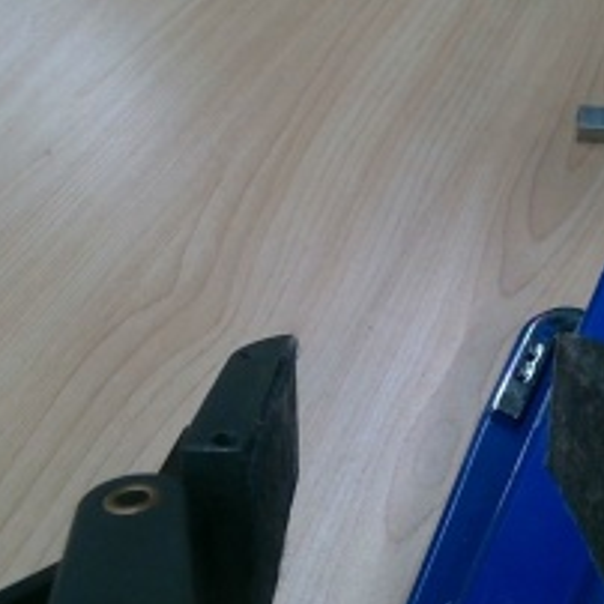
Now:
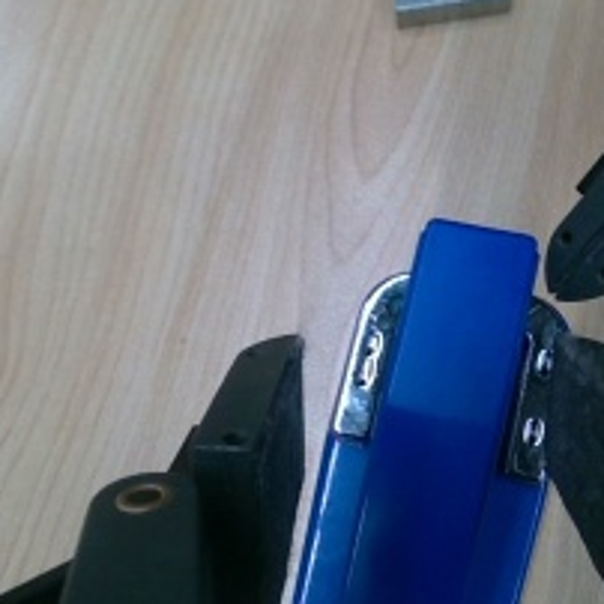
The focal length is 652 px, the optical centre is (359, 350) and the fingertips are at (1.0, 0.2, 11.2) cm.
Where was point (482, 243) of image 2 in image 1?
out of view
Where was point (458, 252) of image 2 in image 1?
out of view
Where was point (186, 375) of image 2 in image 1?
[369, 352]
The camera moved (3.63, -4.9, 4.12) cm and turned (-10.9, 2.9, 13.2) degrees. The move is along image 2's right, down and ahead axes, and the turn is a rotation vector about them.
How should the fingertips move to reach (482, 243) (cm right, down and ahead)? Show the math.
Same point in image 1: out of view, so can't triangulate
Depth ≈ 12.8 cm
Right of the camera = (x − centre x) × depth / focal length = (482 − 359) × 12.8 / 652 = 2.4 cm
Down from the camera = (y − centre y) × depth / focal length = (243 − 350) × 12.8 / 652 = -2.1 cm
From the fingertips = (right, down, depth) − fingertips = (2.4, -2.1, 12.8) − (1.0, 0.2, 11.2) = (1.4, -2.3, 1.6) cm
Would closing now pinch that exact spot? no
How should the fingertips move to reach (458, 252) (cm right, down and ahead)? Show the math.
Same point in image 1: out of view, so can't triangulate
Depth ≈ 12.8 cm
Right of the camera = (x − centre x) × depth / focal length = (458 − 359) × 12.8 / 652 = 1.9 cm
Down from the camera = (y − centre y) × depth / focal length = (252 − 350) × 12.8 / 652 = -1.9 cm
From the fingertips = (right, down, depth) − fingertips = (1.9, -1.9, 12.8) − (1.0, 0.2, 11.2) = (0.9, -2.1, 1.6) cm
Would closing now pinch that exact spot? no
